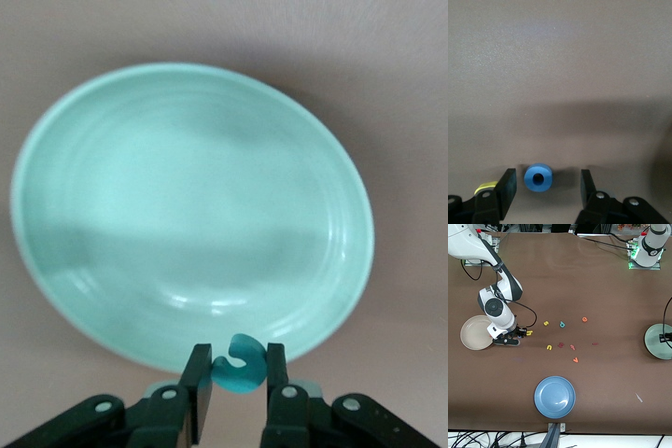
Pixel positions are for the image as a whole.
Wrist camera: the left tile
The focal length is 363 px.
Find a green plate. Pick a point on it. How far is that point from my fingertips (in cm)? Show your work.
Where the fingertips would meet: pixel (237, 364), depth: about 16.4 cm
Green plate: pixel (127, 186), depth: about 20.6 cm
Ahead = object depth - fingertip depth = 20.6 - 16.4 = 4.2 cm
Right of the fingertips: about -6.6 cm
Down from the fingertips: about -8.6 cm
Total distance = sqrt(ahead^2 + right^2 + down^2) = sqrt(4.2^2 + (-6.6)^2 + (-8.6)^2) = 11.6 cm
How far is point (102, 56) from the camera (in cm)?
18.1
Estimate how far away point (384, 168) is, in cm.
20.5
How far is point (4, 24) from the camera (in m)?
0.176
